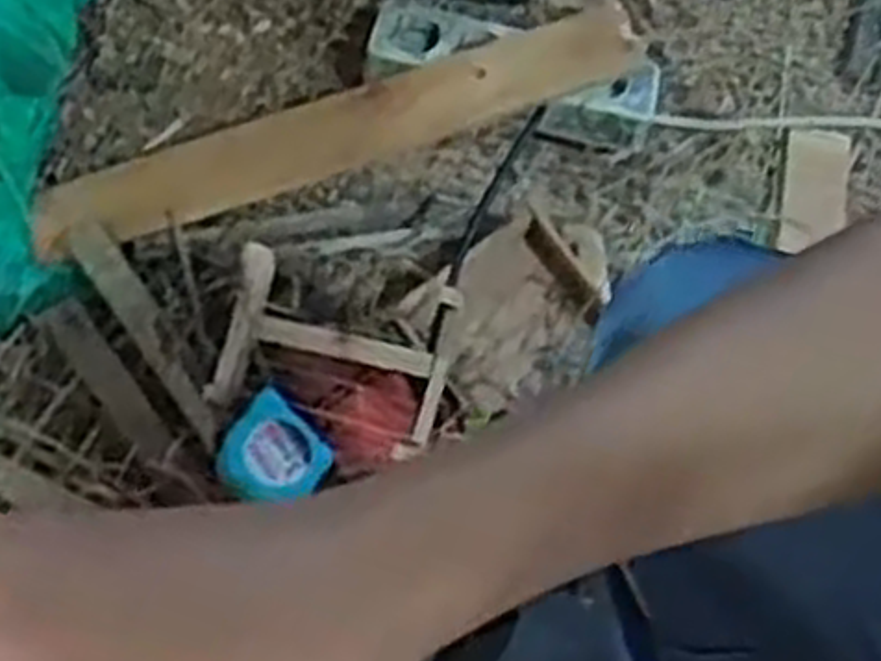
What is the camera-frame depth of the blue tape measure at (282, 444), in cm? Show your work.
Opposite edges: (241, 413), (315, 491)
True size across the view ≈ 6.1 cm
Size in pixels = √((315 - 241)² + (491 - 413)²) = 108 px
Focal length ≈ 1420 px
Distance = focal length · true size / size in pixels = 1420 · 6.1 / 108 = 80.2 cm
